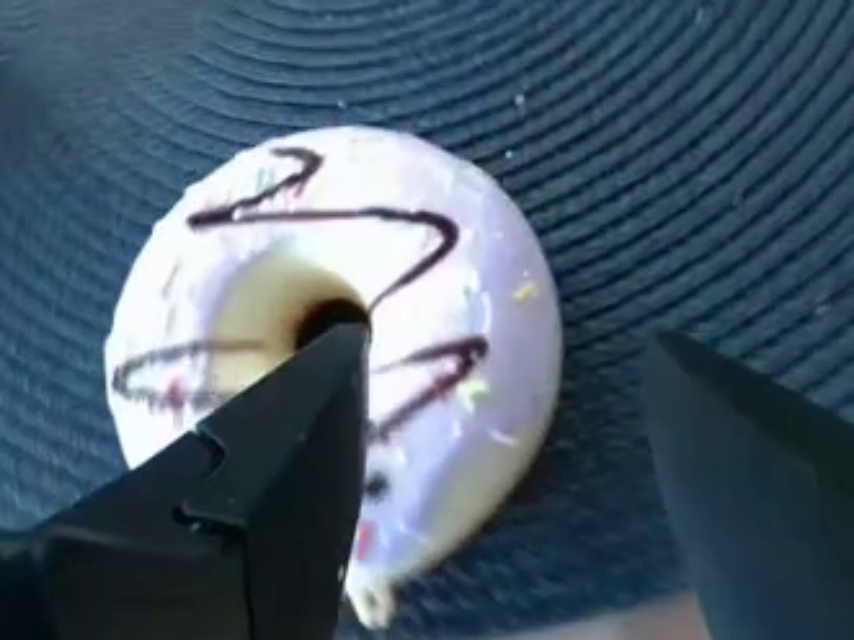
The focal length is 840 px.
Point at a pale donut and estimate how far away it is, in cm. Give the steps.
Pixel: (341, 215)
Opposite edges: (162, 220), (525, 466)
Apparent size = √((525 − 162)² + (466 − 220)²) = 439 px
Physical size ≈ 7.9 cm
Depth = focal length × physical size ÷ apparent size = 840 × 7.9 ÷ 439 = 15.1 cm
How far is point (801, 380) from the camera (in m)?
0.147
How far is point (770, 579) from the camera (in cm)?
7.3
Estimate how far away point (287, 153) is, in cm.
15.5
